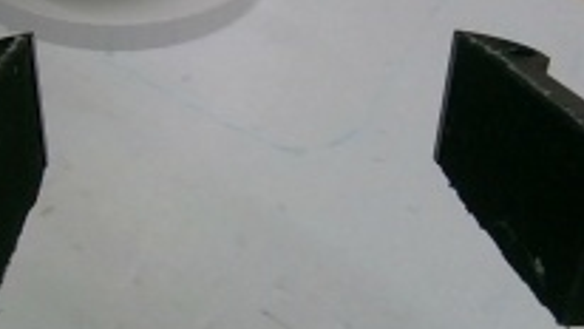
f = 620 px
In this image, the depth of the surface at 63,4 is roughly 26.6cm.
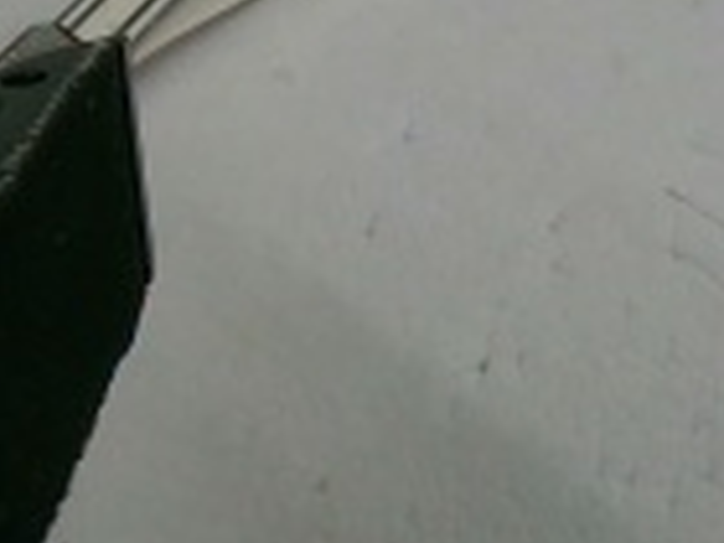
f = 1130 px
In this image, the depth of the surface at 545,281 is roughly 16.8cm.
